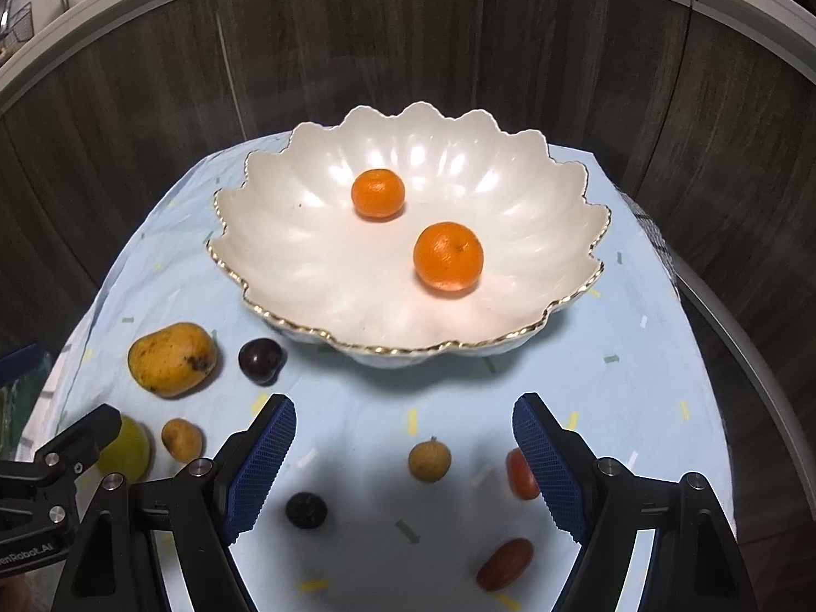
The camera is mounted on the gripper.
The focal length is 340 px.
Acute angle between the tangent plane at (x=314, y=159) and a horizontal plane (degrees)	56
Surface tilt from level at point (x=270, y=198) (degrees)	62
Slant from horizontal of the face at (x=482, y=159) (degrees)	49
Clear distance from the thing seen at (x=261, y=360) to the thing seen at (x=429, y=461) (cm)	9.4
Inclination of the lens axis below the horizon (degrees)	52
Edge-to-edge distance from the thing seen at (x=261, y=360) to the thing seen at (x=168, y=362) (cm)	1.8
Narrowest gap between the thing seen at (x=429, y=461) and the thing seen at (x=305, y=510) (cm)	4.7
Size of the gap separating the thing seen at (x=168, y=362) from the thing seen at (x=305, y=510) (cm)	9.2
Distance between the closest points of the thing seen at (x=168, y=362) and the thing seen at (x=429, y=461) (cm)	13.1
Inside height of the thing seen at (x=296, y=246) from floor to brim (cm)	6.0
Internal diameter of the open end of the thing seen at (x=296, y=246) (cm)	26.9
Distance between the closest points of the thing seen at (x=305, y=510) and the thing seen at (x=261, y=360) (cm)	7.2
